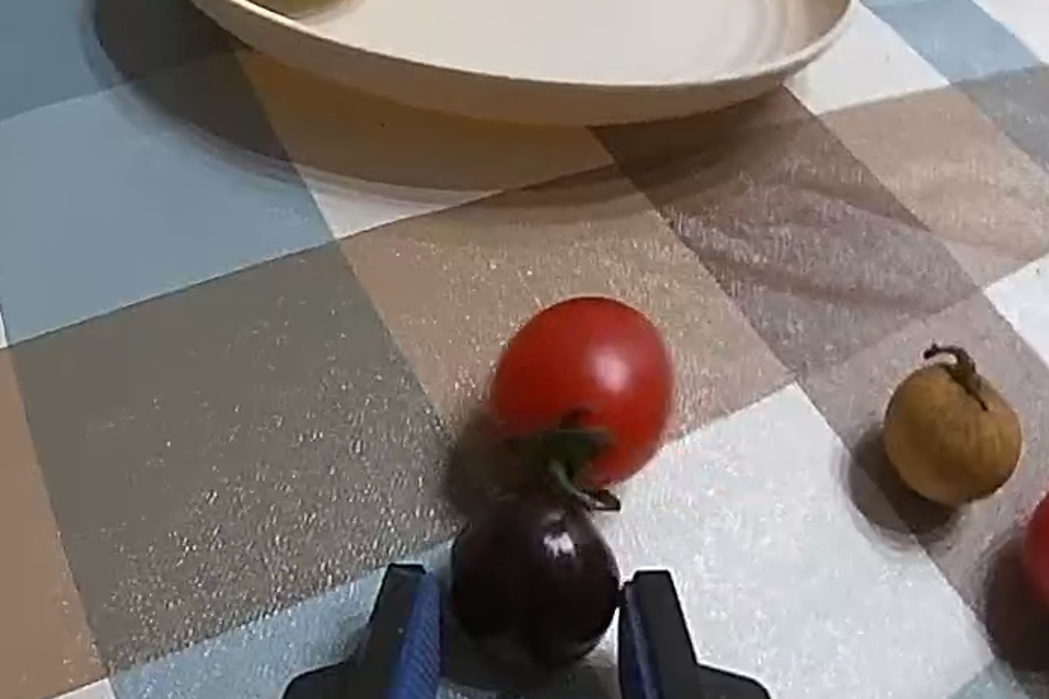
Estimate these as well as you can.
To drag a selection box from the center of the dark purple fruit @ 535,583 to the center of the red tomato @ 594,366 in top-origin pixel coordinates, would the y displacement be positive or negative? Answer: negative
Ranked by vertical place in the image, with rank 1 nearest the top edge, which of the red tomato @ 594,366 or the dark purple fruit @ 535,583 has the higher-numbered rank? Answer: the dark purple fruit
